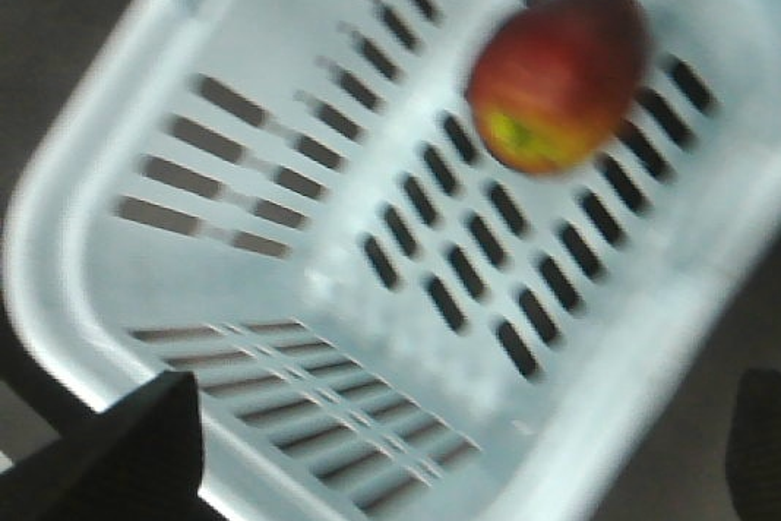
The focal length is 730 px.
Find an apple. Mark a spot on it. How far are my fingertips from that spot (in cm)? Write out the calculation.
Where the fingertips would meet: pixel (467, 425), depth ≈ 12.0 cm
Apple: pixel (557, 75), depth ≈ 29.6 cm
Forward = object depth − fingertip depth = 29.6 − 12.0 = 17.6 cm
Right of the fingertips ≈ 3.7 cm
Down from the fingertips ≈ -9.9 cm
Total distance = √(forward² + right² + down²) = √(17.6² + 3.7² + (-9.9)²) = 20.5 cm
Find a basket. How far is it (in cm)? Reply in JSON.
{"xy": [433, 340], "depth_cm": 34.1}
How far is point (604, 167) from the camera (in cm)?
32.9
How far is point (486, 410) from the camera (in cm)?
32.8
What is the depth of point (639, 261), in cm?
33.5
